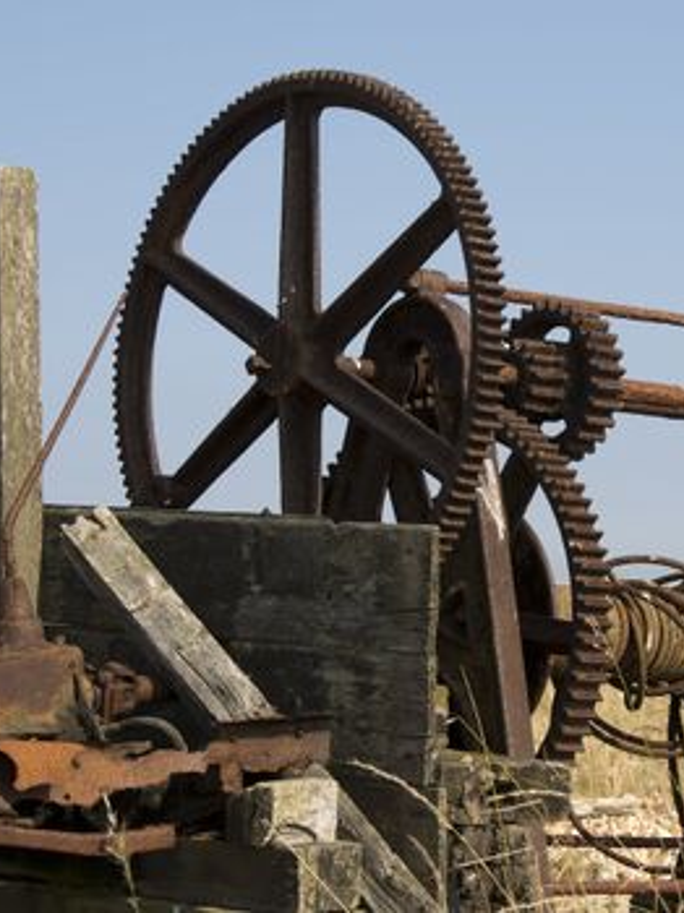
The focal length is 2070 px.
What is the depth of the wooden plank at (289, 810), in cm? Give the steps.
Edge pixels: (226, 811), (338, 808)
True span ≈ 22.1 cm
Apparent span = √((338 - 226)² + (811 - 808)²) = 112 px
Depth = focal length × true span / apparent span = 2070 × 22.1 / 112 = 408.5 cm
